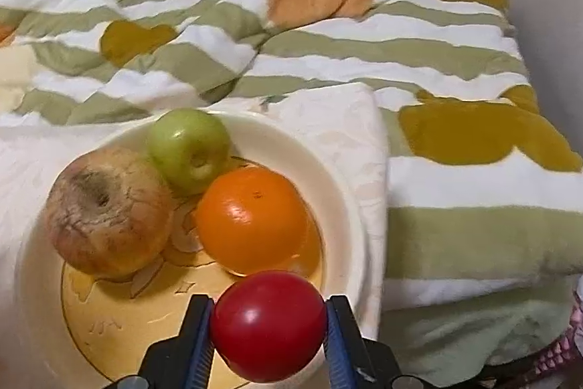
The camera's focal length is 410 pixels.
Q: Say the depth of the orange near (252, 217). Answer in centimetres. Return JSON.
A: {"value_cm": 19.9}
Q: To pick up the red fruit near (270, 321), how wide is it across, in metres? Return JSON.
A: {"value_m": 0.032}
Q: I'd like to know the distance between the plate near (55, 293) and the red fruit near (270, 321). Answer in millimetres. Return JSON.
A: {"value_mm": 177}
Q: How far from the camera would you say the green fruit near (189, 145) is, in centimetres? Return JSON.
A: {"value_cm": 23.3}
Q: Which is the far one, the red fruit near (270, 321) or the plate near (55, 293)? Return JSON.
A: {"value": "plate"}
